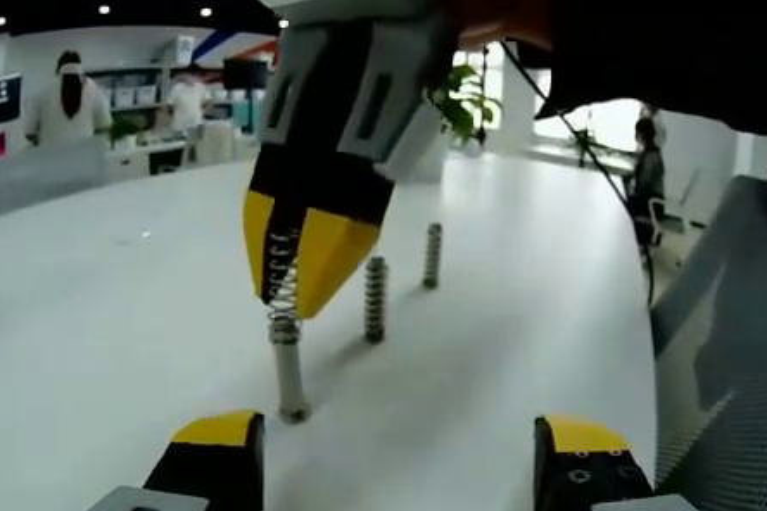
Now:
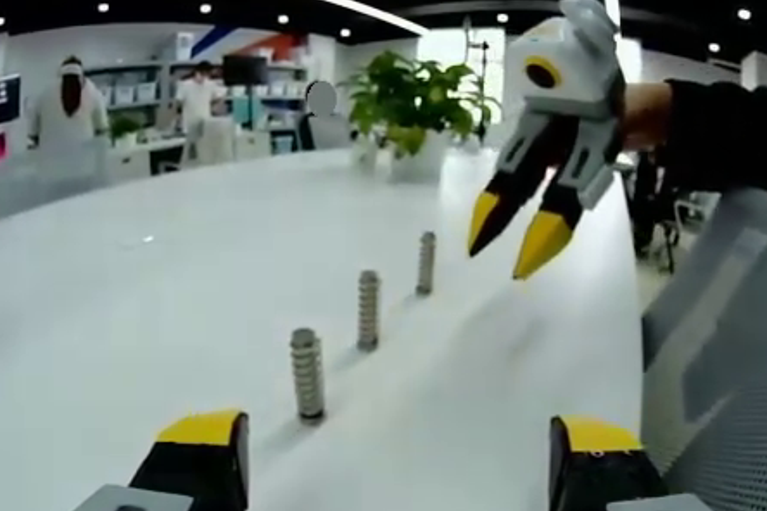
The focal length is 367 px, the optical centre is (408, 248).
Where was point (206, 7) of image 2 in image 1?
[206, 11]
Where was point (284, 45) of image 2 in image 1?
hidden
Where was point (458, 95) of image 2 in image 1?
[460, 96]
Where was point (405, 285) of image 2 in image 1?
[410, 278]
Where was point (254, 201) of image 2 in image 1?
hidden
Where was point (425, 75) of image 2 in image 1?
hidden
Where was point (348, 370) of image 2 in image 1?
[353, 361]
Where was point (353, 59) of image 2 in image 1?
hidden
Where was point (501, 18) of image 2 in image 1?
hidden
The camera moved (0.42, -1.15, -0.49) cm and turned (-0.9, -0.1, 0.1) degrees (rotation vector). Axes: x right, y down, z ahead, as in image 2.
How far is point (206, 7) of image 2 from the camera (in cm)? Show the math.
Same point in image 1: (206, 11)
Lens distortion: too large to triangulate
Estimated depth ≈ 361.6 cm
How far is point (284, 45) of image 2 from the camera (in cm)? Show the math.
Same point in image 1: hidden, so can't triangulate
Estimated depth ≈ 488.3 cm
